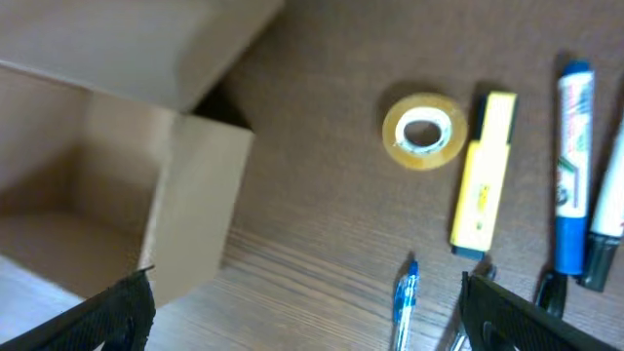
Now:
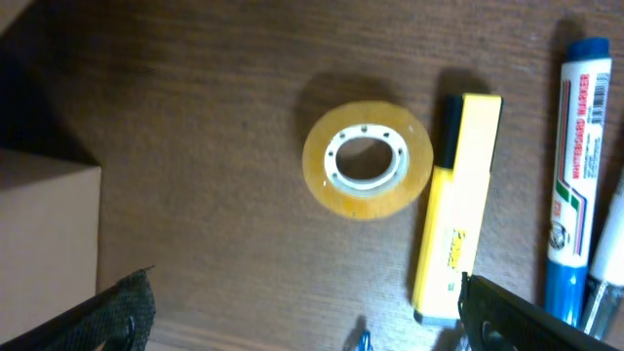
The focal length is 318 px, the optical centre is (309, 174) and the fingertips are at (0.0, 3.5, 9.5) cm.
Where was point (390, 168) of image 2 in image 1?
[438, 139]
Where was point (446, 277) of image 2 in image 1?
[475, 218]
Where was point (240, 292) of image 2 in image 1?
[328, 224]
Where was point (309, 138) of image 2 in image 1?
[387, 118]
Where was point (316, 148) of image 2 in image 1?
[391, 124]
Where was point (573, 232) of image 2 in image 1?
[573, 191]
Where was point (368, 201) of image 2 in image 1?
[423, 159]
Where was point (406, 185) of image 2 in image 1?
[448, 149]
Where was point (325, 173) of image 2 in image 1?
[395, 138]
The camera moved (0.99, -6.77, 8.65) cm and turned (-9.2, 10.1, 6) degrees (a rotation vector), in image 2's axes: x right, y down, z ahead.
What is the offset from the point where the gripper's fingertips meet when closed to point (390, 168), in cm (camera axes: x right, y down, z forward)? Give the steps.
Same point in image 1: (438, 139)
Lens distortion: small
Without the rotation = (438, 139) rotated by (9.2, -10.1, -6) degrees = (373, 79)
Disparity in y = 79 − 168 = -89 px
Pixels from centre = 79 − 174 = -95 px
Depth = (focal length × move down − pixels from centre × move ahead) / disparity = (318 × (-6.77) − (-95) × 8.65) / (-89) = (-2152.86 − (-821.75)) / (-89) = -1331.11 / (-89) = 15.0 cm
Right of the camera = (x − centre x) × depth / focal length = (390 − 309) × 15.0 / 318 = 3.8 cm
Down from the camera = (y − centre y) × depth / focal length = (168 − 174) × 15.0 / 318 = -0.3 cm
From the fingertips = (right, down, depth) − fingertips = (3.8, -0.3, 15.0) − (0.0, 3.5, 9.5) = (3.8, -3.8, 5.5) cm
Between the fingers? no
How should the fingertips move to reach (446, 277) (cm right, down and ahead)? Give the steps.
Same point in image 1: (475, 218)
Lens distortion: small
Without the rotation = (475, 218) rotated by (9.2, -10.1, -6) degrees = (409, 152)
Disparity in y = 152 − 277 = -125 px
Pixels from centre = 152 − 174 = -22 px
Depth = (focal length × move down − pixels from centre × move ahead) / disparity = (318 × (-6.77) − (-22) × 8.65) / (-125) = (-2152.86 − (-190.3)) / (-125) = -1962.56 / (-125) = 15.7 cm
Right of the camera = (x − centre x) × depth / focal length = (446 − 309) × 15.7 / 318 = 6.8 cm
Down from the camera = (y − centre y) × depth / focal length = (277 − 174) × 15.7 / 318 = 5.1 cm
From the fingertips = (right, down, depth) − fingertips = (6.8, 5.1, 15.7) − (0.0, 3.5, 9.5) = (6.8, 1.6, 6.2) cm
Between the fingers? no
